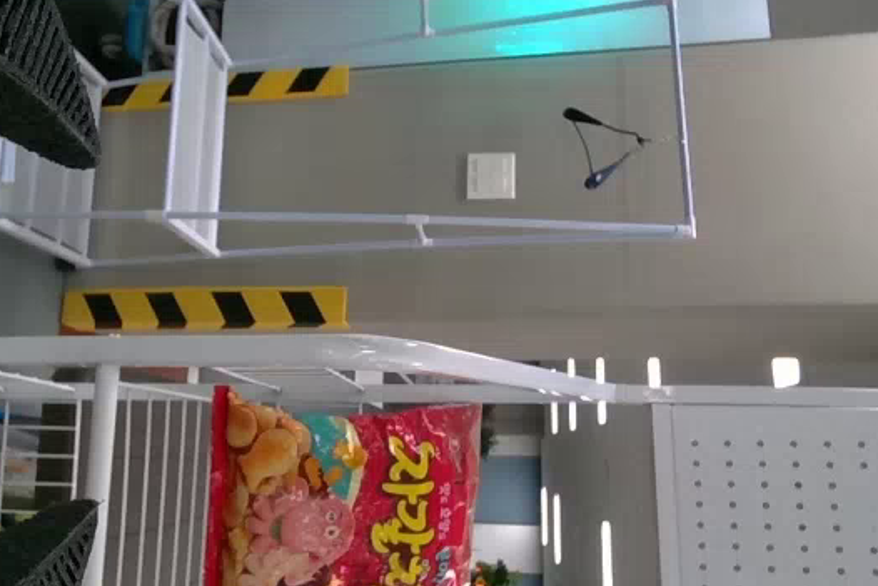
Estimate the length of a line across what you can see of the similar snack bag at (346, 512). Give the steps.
True size ≈ 20.7 cm
Edge pixels: (209, 504), (471, 520)
Apparent size = √((471 - 209)² + (520 - 504)²) = 262 px
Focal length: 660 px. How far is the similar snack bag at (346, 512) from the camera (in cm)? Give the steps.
Distance from the camera = focal length · true size / apparent size = 660 · 20.7 / 262 = 52.1 cm
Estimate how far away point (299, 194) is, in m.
1.758
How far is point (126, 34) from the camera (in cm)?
198.3
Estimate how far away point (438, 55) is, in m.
1.831
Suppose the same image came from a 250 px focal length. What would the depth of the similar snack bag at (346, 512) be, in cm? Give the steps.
Distance from the camera = focal length · true size / apparent size = 250 · 20.7 / 262 = 19.8 cm
